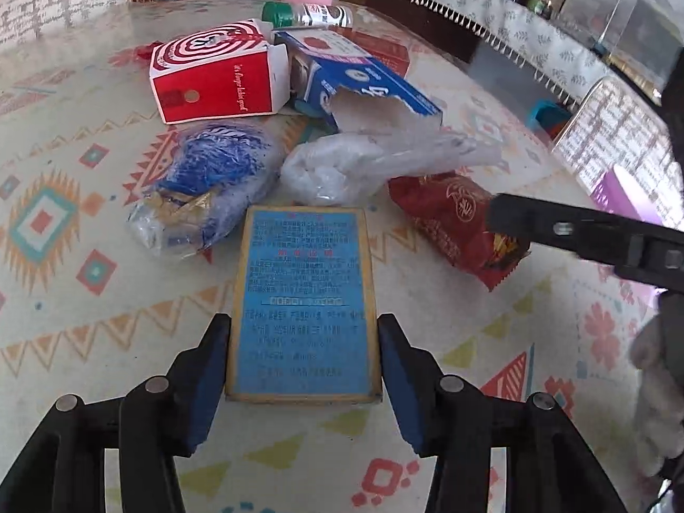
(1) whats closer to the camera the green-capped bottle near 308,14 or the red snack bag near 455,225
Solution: The red snack bag
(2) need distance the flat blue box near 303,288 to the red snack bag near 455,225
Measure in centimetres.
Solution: About 8.1 cm
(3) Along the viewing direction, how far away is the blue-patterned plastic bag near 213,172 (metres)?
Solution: About 0.137 m
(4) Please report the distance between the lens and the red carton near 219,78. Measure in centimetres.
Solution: About 17.8 cm
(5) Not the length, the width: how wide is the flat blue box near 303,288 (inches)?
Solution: About 2.1 in
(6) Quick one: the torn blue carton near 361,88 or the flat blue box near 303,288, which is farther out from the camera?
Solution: The torn blue carton
